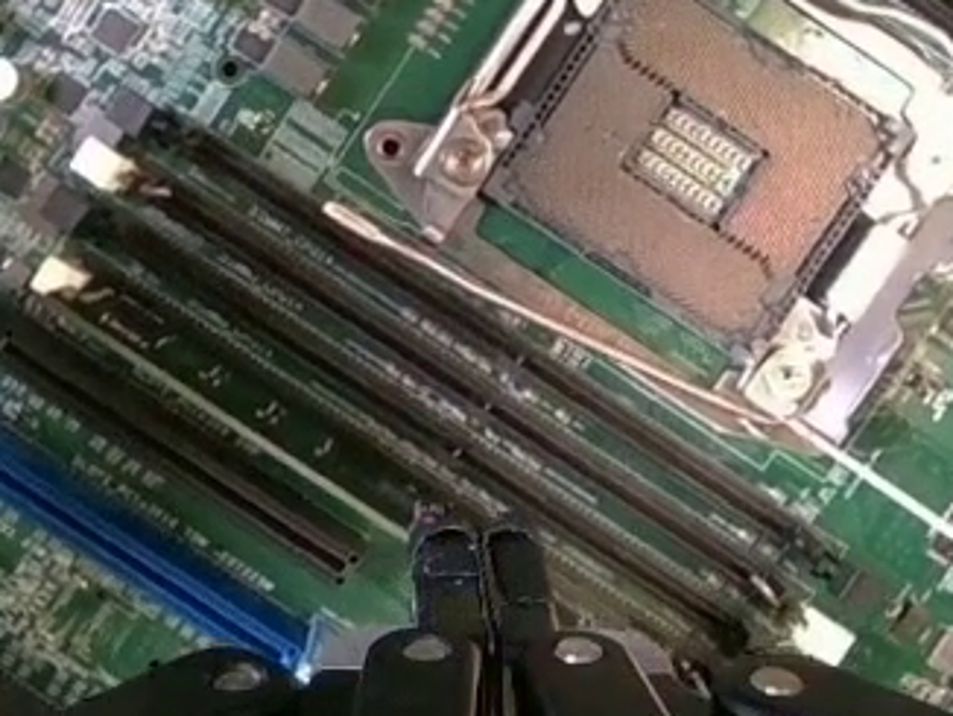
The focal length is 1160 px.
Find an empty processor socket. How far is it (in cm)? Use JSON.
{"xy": [703, 150], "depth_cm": 20.9}
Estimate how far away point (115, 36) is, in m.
0.211
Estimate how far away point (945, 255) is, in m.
0.195
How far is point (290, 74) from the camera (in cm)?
20.4
